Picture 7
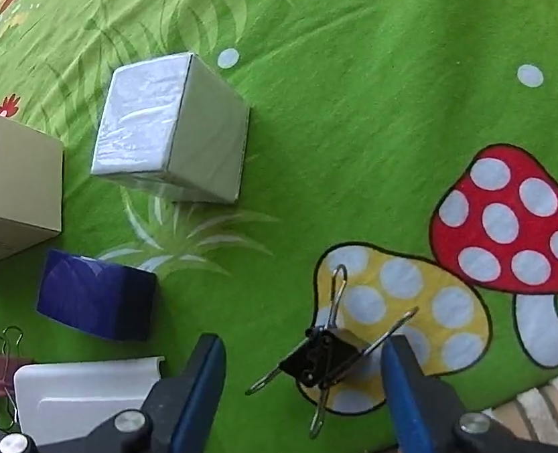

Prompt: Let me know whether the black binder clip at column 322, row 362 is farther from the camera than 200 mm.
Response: nope

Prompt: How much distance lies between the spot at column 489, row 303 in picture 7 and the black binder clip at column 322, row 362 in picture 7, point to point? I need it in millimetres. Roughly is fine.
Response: 56 mm

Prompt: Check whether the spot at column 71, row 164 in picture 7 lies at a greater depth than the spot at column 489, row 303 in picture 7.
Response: yep

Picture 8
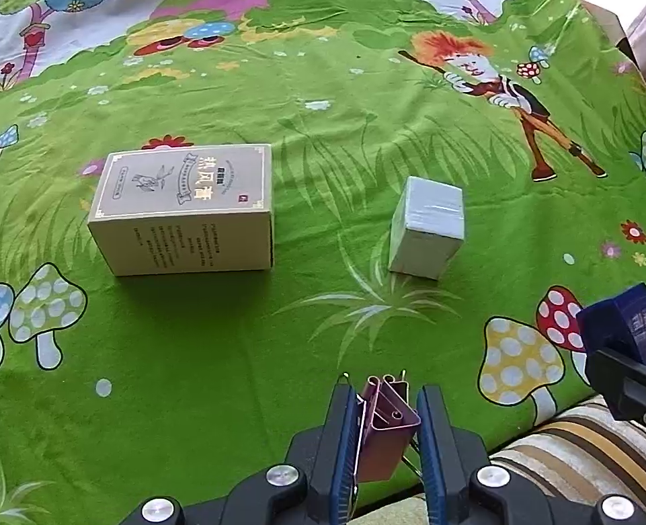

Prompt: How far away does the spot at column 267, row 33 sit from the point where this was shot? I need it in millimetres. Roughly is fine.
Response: 394 mm

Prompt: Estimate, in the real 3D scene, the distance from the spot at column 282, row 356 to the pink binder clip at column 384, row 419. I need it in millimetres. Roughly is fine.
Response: 112 mm

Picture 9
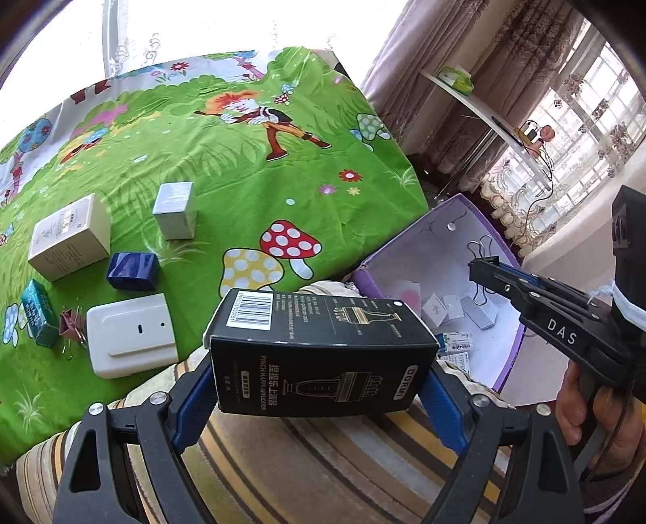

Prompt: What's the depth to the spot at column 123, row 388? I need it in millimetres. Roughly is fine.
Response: 150 mm

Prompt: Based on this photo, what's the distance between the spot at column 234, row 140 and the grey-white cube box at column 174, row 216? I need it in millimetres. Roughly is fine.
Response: 189 mm

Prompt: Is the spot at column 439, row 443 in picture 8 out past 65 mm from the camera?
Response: yep

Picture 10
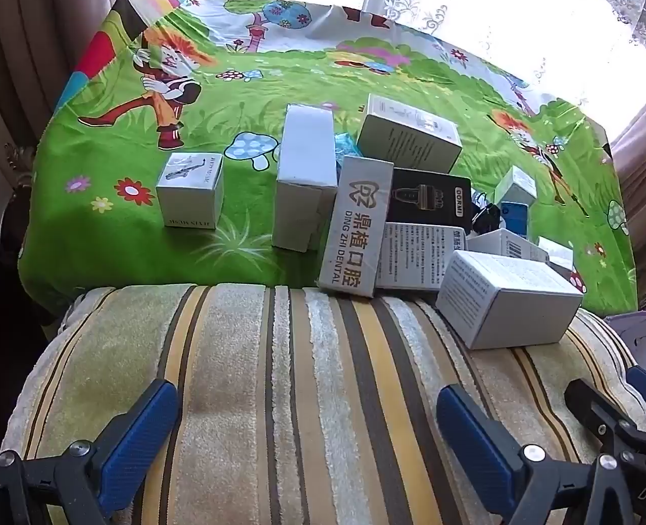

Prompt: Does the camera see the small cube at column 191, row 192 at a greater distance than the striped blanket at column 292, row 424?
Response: yep

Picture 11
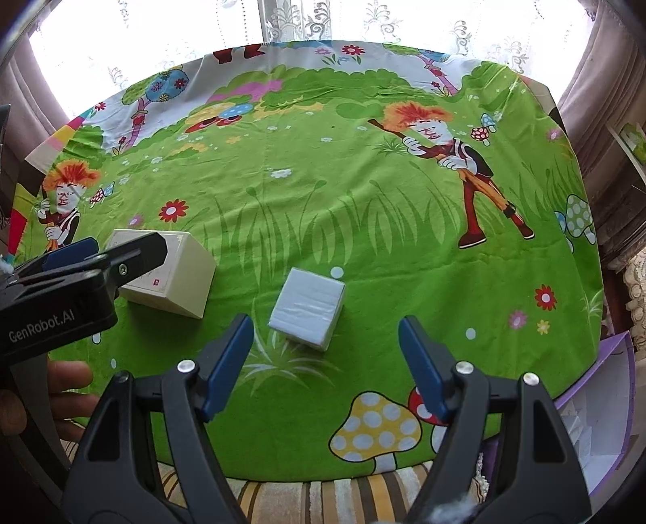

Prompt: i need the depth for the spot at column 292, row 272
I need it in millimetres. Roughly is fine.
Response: 148 mm

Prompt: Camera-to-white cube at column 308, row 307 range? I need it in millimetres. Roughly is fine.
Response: 138 mm

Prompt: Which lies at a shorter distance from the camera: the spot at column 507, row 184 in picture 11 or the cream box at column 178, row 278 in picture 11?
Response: the cream box at column 178, row 278 in picture 11

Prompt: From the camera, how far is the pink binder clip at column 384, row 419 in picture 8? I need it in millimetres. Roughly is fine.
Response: 106 mm

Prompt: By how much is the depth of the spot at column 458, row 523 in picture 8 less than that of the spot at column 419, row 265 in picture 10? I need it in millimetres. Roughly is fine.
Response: 113 mm

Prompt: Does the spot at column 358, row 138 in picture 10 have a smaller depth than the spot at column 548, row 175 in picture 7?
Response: nope

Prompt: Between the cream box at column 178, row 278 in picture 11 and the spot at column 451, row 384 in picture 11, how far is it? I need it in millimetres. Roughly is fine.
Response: 164 mm

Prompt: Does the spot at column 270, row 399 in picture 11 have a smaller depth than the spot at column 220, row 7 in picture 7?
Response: yep

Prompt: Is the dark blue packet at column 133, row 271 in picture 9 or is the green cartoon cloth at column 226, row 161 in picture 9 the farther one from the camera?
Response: the green cartoon cloth

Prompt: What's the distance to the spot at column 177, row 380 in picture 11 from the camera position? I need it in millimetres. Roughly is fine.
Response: 64 mm

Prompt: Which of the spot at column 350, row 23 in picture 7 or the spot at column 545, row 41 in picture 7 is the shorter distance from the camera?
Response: the spot at column 545, row 41 in picture 7

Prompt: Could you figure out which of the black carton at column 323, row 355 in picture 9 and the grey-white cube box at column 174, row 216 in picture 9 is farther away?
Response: the grey-white cube box

